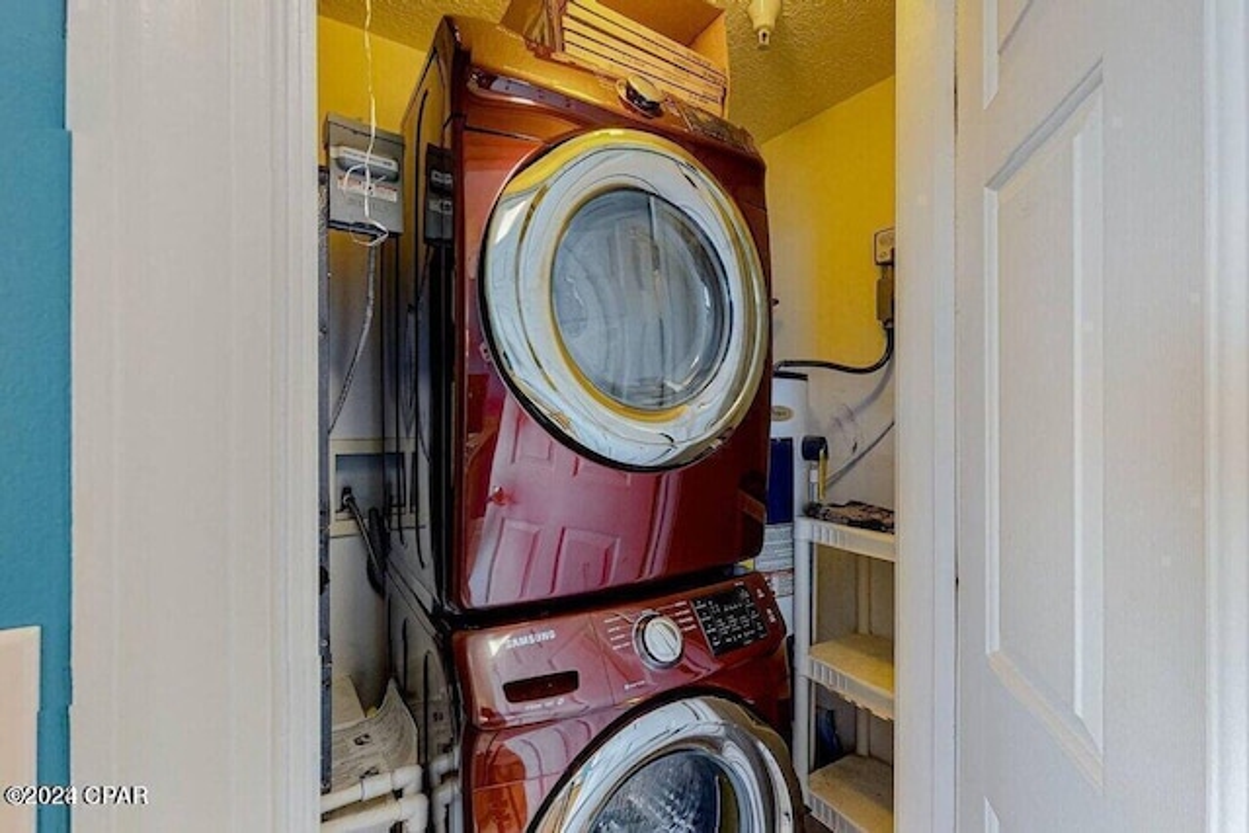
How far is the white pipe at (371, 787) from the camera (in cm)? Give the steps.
Opposite edges: (321, 802), (422, 777)
Real span ≈ 16.2 cm
Apparent span = √((422 − 321)² + (802 − 777)²) = 104 px
Focal length ≈ 570 px
Depth = focal length × real span / apparent span = 570 × 16.2 / 104 = 88.8 cm
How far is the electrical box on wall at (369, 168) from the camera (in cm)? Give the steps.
Opposite edges: (359, 121), (359, 234)
Real span ≈ 20.1 cm
Apparent span = 234 − 121 = 113 px
Depth = focal length × real span / apparent span = 570 × 20.1 / 113 = 101.4 cm
